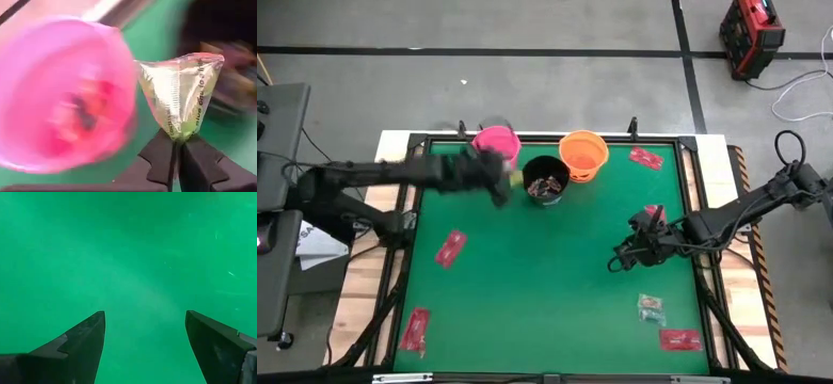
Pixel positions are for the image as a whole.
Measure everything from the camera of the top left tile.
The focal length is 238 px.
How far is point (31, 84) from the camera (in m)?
0.274
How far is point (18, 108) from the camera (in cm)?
25.8
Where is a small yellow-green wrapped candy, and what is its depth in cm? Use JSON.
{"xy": [181, 93], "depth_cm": 9.2}
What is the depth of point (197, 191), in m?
0.069
